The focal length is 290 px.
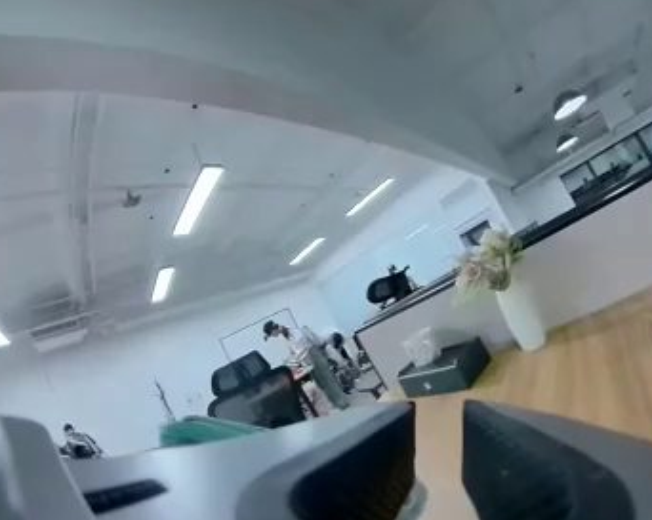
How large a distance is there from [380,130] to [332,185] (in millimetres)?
3461

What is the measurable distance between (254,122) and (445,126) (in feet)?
7.429

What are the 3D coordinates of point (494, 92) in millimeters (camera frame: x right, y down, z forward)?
(2507, -2794, 3676)

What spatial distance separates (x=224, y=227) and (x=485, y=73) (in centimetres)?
488.2

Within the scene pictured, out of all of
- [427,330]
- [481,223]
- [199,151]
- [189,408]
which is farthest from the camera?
[189,408]

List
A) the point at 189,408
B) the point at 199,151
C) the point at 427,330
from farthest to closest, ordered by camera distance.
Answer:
the point at 189,408, the point at 199,151, the point at 427,330

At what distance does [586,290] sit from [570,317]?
0.270 feet

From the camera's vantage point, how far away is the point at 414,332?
87.5 centimetres

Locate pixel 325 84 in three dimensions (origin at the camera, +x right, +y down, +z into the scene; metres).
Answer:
(-0.060, -1.015, 1.584)

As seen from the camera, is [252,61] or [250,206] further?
[250,206]

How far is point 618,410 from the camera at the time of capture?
213 mm

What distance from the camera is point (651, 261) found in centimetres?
37.1

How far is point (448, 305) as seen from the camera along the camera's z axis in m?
0.773

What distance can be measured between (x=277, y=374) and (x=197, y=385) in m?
4.770

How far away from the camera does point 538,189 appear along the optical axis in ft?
15.274

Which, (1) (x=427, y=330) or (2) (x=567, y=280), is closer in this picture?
(2) (x=567, y=280)

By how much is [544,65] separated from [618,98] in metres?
2.040

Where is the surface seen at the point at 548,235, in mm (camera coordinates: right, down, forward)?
(523, -63, 547)

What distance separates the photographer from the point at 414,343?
0.763m

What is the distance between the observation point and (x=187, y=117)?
2969mm

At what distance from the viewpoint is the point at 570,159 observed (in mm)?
4155

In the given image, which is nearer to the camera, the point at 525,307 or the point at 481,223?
the point at 525,307

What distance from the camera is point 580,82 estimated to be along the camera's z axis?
3.326 meters
